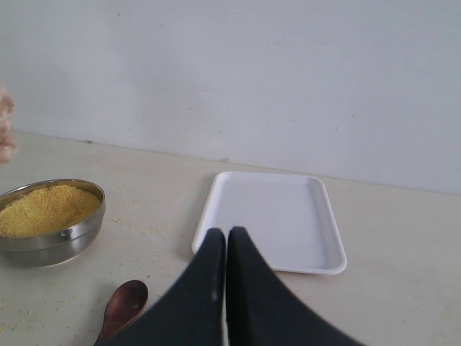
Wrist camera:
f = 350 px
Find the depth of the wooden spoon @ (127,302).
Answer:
approximately 37.7 centimeters
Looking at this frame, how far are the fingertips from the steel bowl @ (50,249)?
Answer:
approximately 34.8 centimeters
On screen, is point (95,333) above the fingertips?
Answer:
no
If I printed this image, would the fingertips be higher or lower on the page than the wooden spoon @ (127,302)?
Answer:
higher
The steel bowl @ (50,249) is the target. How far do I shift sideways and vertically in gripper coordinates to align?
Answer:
left by 19.5 centimeters, then down by 16.1 centimeters
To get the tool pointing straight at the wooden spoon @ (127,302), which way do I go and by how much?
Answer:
left by 10.5 centimeters, then down by 20.1 centimeters
